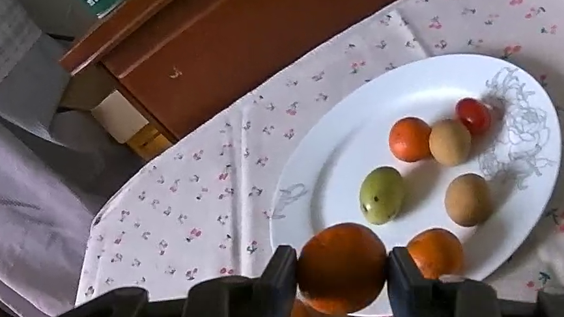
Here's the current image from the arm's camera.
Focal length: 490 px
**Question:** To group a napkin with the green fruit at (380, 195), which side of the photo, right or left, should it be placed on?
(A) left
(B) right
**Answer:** B

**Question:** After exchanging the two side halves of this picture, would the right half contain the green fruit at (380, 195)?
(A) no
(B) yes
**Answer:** A

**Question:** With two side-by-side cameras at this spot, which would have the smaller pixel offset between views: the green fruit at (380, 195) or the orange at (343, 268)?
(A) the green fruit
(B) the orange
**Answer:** A

